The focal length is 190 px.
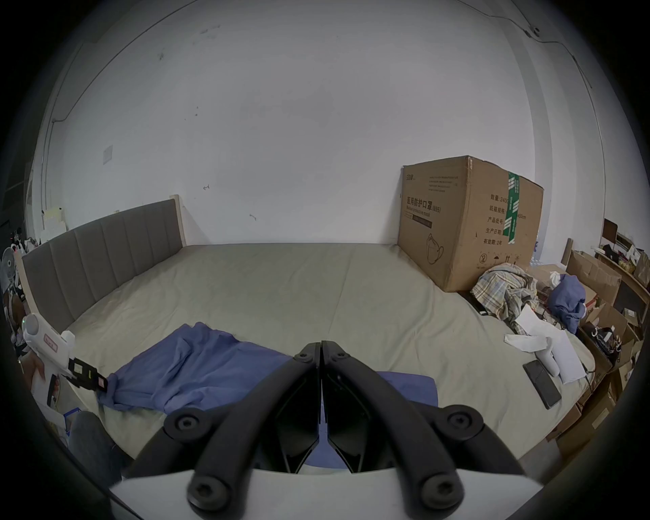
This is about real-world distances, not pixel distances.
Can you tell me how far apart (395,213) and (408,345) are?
903 mm

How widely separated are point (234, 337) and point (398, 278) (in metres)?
0.615

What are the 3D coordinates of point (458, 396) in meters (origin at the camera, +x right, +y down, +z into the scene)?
(0.259, 0.264, 0.251)

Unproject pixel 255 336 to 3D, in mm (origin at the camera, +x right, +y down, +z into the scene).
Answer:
(-171, 186, 429)

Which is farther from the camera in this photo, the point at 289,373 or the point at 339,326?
the point at 339,326

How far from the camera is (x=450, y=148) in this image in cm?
91.2

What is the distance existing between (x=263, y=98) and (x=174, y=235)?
1058 millimetres

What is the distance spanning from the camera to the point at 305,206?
43.59 inches

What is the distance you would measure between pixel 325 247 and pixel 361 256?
0.725ft

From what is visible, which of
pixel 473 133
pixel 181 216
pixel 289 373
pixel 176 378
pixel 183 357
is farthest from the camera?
pixel 181 216

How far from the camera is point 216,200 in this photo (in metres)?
1.090

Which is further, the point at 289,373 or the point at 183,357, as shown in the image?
the point at 183,357

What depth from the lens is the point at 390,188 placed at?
105.6 cm

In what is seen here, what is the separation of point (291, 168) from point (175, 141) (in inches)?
36.52

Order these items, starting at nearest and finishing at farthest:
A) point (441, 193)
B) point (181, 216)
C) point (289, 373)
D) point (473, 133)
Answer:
point (289, 373), point (441, 193), point (473, 133), point (181, 216)

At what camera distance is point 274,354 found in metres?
0.376

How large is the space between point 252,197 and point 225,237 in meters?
0.335

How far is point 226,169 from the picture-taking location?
3.339 feet

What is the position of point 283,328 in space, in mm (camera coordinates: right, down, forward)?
(-105, 172, 462)

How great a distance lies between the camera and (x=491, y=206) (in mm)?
491

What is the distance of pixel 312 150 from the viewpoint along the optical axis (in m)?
0.982

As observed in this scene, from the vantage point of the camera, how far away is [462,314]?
0.486 meters

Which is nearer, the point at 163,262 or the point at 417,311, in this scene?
the point at 417,311
